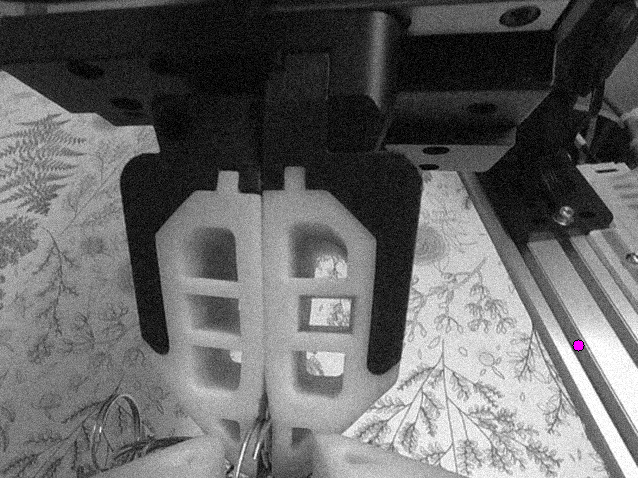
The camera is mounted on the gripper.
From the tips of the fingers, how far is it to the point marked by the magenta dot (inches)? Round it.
10
